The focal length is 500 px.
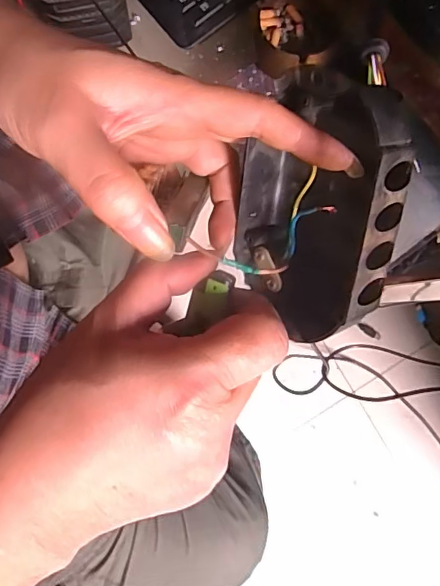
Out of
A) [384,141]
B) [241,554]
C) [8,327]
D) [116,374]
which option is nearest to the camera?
[384,141]

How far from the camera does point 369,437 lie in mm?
1192

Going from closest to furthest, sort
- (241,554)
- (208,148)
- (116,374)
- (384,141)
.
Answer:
(384,141), (116,374), (208,148), (241,554)

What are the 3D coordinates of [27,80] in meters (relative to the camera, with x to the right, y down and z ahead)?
(-0.078, -0.087, 0.183)

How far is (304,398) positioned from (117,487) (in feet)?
3.289

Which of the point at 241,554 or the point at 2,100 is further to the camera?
the point at 241,554

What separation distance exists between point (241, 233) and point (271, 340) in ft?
0.226

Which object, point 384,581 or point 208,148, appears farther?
point 384,581

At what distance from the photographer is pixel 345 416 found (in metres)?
1.195

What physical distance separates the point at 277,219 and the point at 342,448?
102.1 centimetres

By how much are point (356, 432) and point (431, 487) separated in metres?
0.194

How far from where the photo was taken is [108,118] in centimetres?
19.7

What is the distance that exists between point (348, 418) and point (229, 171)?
1024 mm

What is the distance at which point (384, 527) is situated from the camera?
121.5cm

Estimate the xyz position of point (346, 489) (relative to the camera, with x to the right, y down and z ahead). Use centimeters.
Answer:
(26.9, 40.3, 121.9)

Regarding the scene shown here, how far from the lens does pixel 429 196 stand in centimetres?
45.6

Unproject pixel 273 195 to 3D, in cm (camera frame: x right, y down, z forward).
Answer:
(2.9, -5.6, 27.0)

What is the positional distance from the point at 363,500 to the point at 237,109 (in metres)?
1.160

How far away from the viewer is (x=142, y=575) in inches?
21.25

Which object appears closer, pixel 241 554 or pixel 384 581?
pixel 241 554

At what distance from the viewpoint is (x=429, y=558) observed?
1249 mm

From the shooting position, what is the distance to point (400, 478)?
46.95 inches

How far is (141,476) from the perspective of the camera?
0.704 ft
